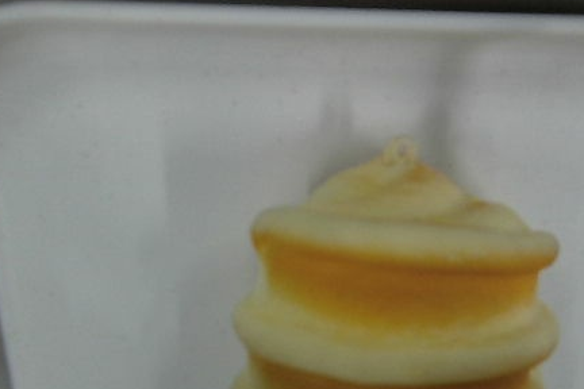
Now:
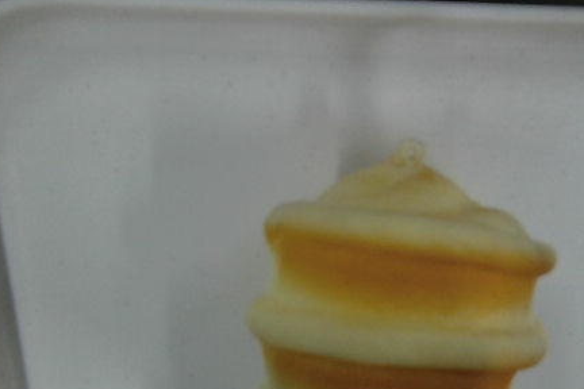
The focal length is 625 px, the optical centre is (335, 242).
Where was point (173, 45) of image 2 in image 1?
[173, 60]
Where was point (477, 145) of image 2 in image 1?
[508, 167]
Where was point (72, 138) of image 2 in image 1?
[64, 162]
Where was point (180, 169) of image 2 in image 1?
[182, 195]
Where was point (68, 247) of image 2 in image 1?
[61, 278]
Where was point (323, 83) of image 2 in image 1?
[338, 100]
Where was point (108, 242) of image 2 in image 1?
[105, 272]
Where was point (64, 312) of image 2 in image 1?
[58, 346]
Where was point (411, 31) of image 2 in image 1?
[436, 44]
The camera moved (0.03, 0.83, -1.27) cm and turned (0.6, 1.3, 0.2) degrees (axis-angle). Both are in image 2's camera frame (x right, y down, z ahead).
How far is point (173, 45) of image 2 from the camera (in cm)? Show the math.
Match in image 1: (173, 60)
Lens distortion: small
With the camera's turn undone = (173, 60) rotated by (-0.6, -1.3, -0.2) degrees = (158, 67)
Disparity in y = 67 - 45 = 22 px
Pixels from centre = 67 - 242 = -175 px
Depth = (focal length * move down - pixels from centre * move ahead) / disparity = (625 * 0.83 - (-175) * (-1.27)) / 22 = (518.75 - 222.25) / 22 = 296.5 / 22 = 13.5 cm
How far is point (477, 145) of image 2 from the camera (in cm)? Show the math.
Match in image 1: (508, 167)
Lens distortion: small
With the camera's turn undone = (508, 167) rotated by (-0.6, -1.3, -0.2) degrees = (492, 173)
Disparity in y = 173 - 145 = 28 px
Pixels from centre = 173 - 242 = -69 px
Depth = (focal length * move down - pixels from centre * move ahead) / disparity = (625 * 0.83 - (-69) * (-1.27)) / 28 = (518.75 - 87.63) / 28 = 431.12 / 28 = 15.4 cm
